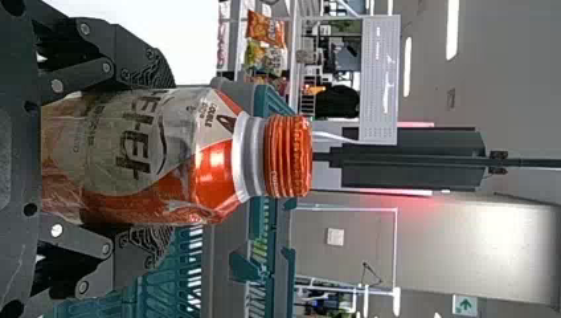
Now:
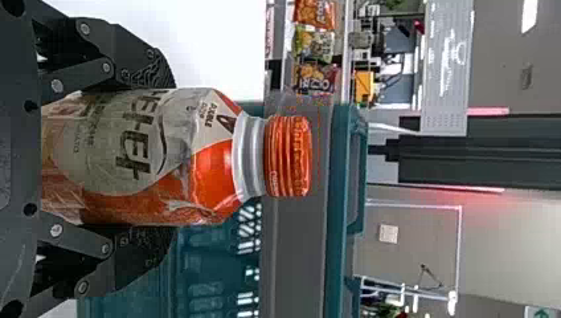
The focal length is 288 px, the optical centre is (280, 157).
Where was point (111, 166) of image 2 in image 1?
moved
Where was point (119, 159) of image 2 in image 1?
moved
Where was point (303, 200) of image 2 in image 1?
hidden
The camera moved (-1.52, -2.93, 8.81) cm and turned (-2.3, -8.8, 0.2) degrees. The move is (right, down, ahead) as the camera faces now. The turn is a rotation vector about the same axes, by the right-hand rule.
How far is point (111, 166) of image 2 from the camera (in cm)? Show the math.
Match in image 1: it moved, so can't triangulate
Depth by eye ~ 11.3 cm
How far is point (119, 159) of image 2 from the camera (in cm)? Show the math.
Match in image 1: it moved, so can't triangulate
Depth by eye ~ 11.2 cm
